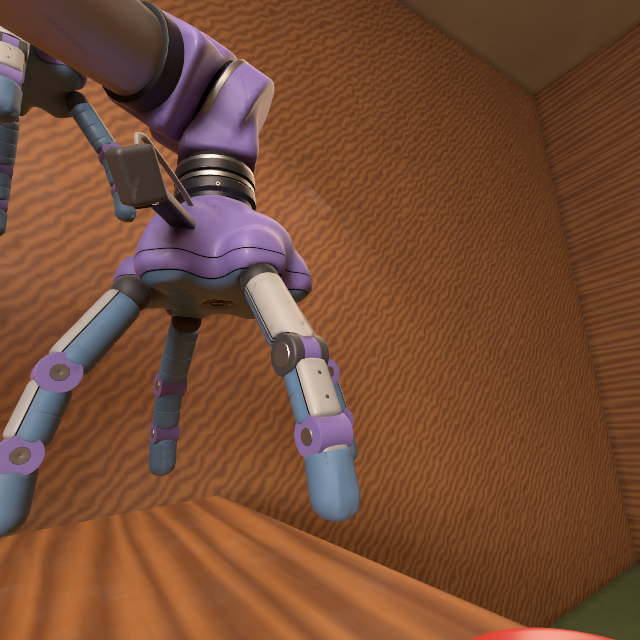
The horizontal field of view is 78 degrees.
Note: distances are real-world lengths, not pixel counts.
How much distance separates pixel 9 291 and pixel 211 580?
81.7 cm

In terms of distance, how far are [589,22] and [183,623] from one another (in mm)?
3219

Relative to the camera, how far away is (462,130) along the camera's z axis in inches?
83.68

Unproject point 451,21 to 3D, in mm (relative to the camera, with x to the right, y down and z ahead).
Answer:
(734, -1666, 2185)

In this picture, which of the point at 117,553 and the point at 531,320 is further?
the point at 531,320

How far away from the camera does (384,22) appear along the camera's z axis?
76.25 inches

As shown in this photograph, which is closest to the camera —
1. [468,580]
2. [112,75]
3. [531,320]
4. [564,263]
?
[112,75]

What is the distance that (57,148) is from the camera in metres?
0.992

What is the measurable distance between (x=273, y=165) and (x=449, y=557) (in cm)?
152.9

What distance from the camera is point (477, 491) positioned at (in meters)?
1.568

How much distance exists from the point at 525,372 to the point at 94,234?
1.918 m

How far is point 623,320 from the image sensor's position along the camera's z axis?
226.0 centimetres

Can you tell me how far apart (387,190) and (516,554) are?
1607 mm

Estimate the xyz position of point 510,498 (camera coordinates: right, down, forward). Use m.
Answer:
(0.813, 0.762, 1.671)

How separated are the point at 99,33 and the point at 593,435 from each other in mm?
2694

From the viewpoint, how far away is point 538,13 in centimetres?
217.7

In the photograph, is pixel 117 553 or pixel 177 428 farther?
pixel 117 553

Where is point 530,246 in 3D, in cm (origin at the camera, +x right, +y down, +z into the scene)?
(121.7, -42.5, 226.3)

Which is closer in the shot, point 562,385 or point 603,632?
point 603,632

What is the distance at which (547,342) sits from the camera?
2130mm

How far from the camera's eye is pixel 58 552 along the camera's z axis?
53.2 centimetres

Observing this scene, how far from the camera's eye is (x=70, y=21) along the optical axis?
0.188 meters

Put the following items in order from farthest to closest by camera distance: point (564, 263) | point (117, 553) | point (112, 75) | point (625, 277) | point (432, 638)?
point (564, 263) → point (625, 277) → point (117, 553) → point (432, 638) → point (112, 75)
